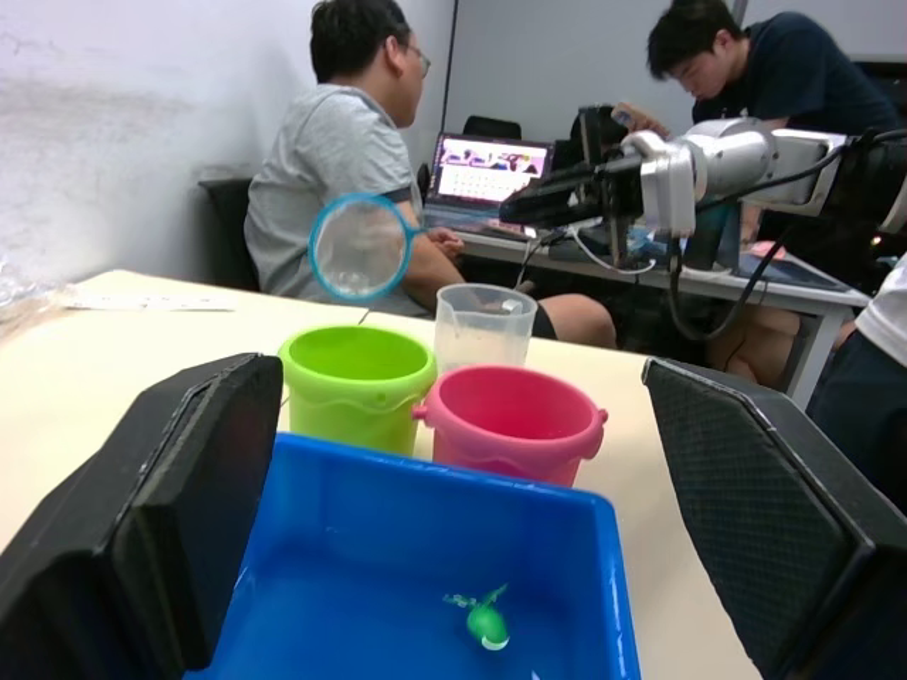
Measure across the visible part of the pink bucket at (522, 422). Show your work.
Actual size ≈ 11.0 cm
Opposite edges: (422, 405), (601, 437)
Apparent size = √((601 − 422)² + (437 − 405)²) = 182 px
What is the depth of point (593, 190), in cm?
41.2
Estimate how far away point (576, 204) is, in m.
0.424
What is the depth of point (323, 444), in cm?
30.8
